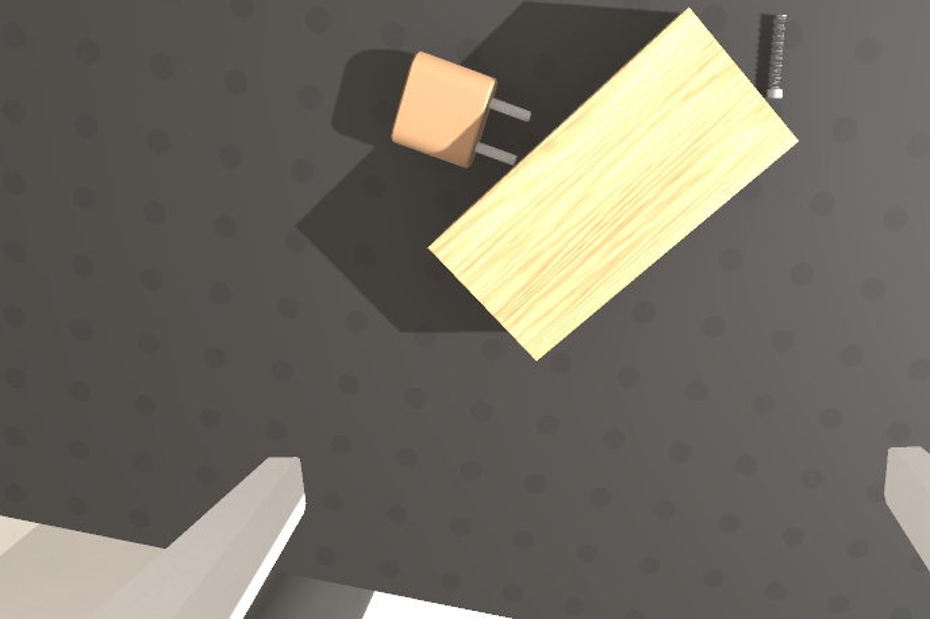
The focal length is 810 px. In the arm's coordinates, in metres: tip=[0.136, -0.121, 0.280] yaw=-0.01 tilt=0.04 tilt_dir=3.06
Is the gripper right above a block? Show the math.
Block: pixel (614, 185)
Where the gripper would land: (605, 209)
Error right in the picture ≈ 0.003 m
Error up in the picture ≈ 0.009 m
Picture right, in the arm's axes = (cos(yaw), sin(yaw)) = (cos(-0.01), sin(-0.01)) = (1.000, -0.010)
Picture up, in the arm's axes = (-sin(yaw), cos(yaw)) = (0.010, 1.000)
Move = error right × picture right + error up × picture up = 0.003 × (1.000, -0.010) + 0.009 × (0.010, 1.000) = (0.003, 0.009) m
Goal = tip + move = (0.136, -0.121) + (0.003, 0.009) = (0.139, -0.112) m
Distance to move = √(0.003² + 0.009²) = 0.009 m
Lined up (within 0.02 m)? 0.009 < 0.02, so yes
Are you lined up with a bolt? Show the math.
Bolt: pixel (775, 88)
Where the gripper would land: (605, 209)
Error right in the picture ≈ 0.069 m
Error up in the picture ≈ 0.043 m
Picture right, in the arm's axes = (cos(yaw), sin(yaw)) = (cos(-0.01), sin(-0.01)) = (1.000, -0.010)
Picture up, in the arm's axes = (-sin(yaw), cos(yaw)) = (0.010, 1.000)
Move = error right × picture right + error up × picture up = 0.069 × (1.000, -0.010) + 0.043 × (0.010, 1.000) = (0.069, 0.042) m
Goal = tip + move = (0.136, -0.121) + (0.069, 0.042) = (0.205, -0.079) m
Distance to move = √(0.069² + 0.042²) = 0.081 m
Lined up (within 0.02 m)? 0.081 ≥ 0.02, so no
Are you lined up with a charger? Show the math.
Charger: pixel (449, 111)
Where the gripper would land: (605, 209)
Error right in the picture ≈ -0.062 m
Error up in the picture ≈ 0.037 m
Picture right, in the arm's axes = (cos(yaw), sin(yaw)) = (cos(-0.01), sin(-0.01)) = (1.000, -0.010)
Picture up, in the arm's axes = (-sin(yaw), cos(yaw)) = (0.010, 1.000)
Move = error right × picture right + error up × picture up = -0.062 × (1.000, -0.010) + 0.037 × (0.010, 1.000) = (-0.062, 0.038) m
Goal = tip + move = (0.136, -0.121) + (-0.062, 0.038) = (0.074, -0.083) m
Distance to move = √((-0.062)² + 0.038²) = 0.073 m
Lined up (within 0.02 m)? 0.073 ≥ 0.02, so no
